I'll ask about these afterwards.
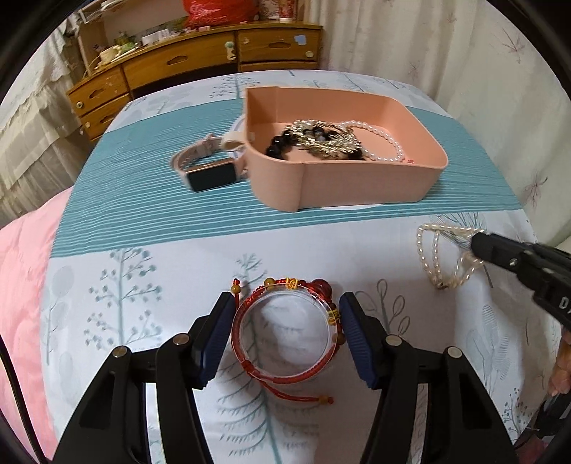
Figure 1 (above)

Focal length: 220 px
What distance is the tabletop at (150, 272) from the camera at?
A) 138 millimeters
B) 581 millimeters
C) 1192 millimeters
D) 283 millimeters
A
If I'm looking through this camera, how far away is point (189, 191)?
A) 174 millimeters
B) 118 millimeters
A
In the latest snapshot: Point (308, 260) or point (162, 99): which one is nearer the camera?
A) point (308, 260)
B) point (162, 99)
A
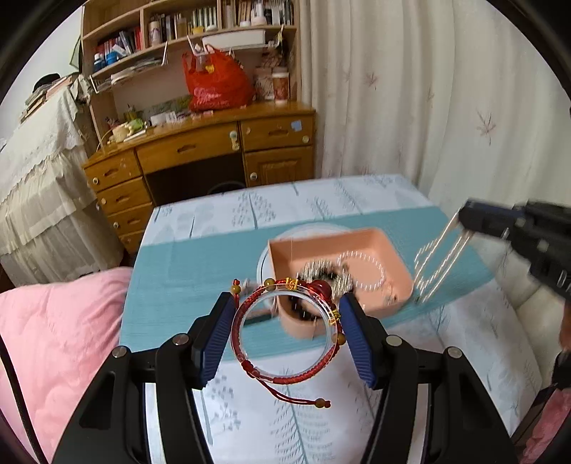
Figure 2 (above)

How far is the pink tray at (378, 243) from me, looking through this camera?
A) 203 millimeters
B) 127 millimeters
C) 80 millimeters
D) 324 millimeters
D
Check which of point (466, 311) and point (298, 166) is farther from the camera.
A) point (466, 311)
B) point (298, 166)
B
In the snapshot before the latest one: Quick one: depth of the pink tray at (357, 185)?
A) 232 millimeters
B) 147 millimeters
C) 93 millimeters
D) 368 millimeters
B
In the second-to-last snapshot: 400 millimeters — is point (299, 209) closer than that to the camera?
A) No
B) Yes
B
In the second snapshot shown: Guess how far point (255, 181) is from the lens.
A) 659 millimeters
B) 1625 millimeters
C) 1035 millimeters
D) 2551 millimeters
C
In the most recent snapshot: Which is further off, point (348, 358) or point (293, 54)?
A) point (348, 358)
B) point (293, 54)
B
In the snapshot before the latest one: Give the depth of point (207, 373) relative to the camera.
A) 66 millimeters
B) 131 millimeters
A
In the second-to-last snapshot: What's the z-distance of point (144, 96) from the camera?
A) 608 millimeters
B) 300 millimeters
B
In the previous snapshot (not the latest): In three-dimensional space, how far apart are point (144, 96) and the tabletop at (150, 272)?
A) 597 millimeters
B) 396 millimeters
B
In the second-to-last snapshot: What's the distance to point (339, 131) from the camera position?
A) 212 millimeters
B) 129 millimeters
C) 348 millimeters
A
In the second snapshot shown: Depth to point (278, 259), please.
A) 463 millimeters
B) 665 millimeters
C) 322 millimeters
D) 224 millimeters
C
